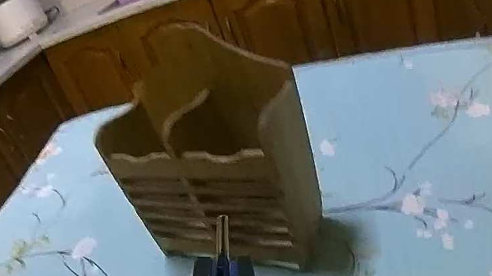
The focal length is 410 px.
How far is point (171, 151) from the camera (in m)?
0.278
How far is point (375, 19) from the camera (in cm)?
117.5
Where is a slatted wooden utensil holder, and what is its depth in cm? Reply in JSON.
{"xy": [214, 136], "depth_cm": 31.2}
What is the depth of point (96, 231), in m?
0.437
